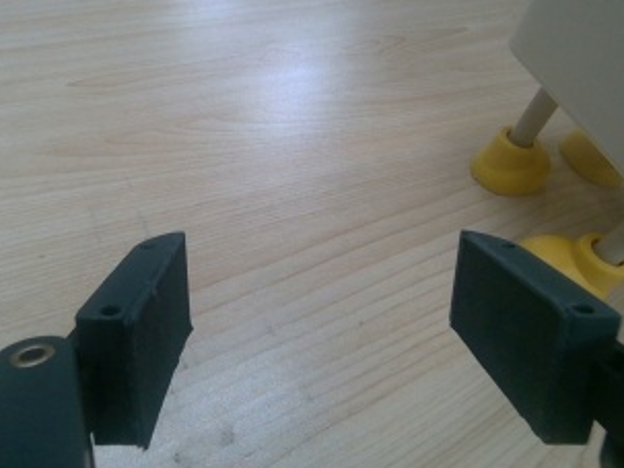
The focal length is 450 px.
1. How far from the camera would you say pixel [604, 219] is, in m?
0.280
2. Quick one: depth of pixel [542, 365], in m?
0.076
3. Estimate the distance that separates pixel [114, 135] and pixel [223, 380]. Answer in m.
0.148
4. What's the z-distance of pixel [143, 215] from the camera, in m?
0.208
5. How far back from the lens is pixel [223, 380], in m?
0.170
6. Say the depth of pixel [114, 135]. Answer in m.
0.236
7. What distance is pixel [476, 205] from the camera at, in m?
0.263
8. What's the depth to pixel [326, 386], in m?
0.178
